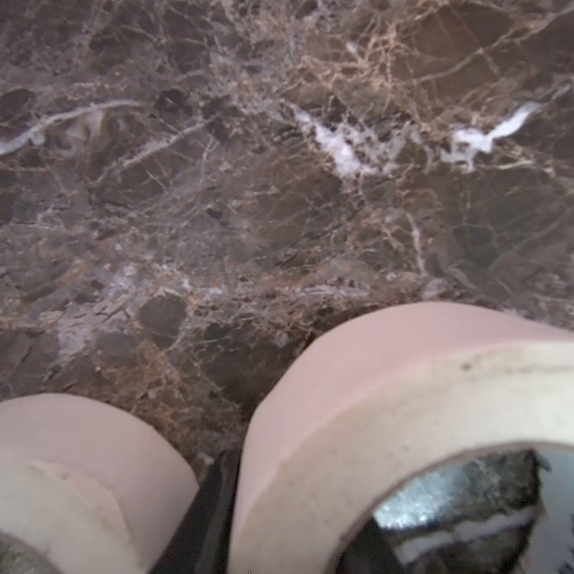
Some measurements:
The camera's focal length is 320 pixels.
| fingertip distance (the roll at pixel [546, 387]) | 6.9 cm |
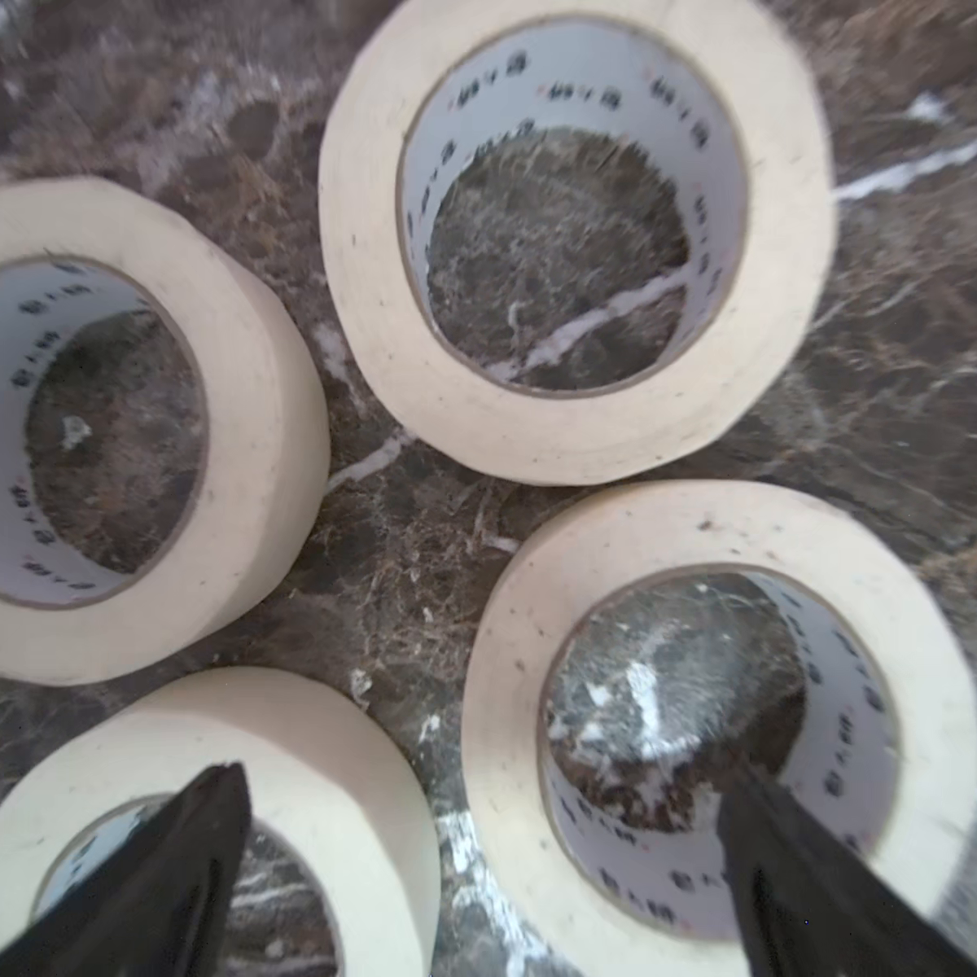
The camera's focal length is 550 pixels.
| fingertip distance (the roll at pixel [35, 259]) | 15.1 cm |
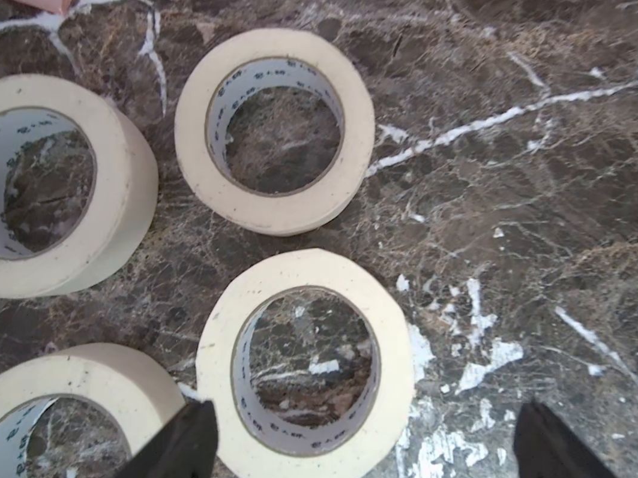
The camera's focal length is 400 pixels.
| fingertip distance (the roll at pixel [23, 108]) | 25.3 cm |
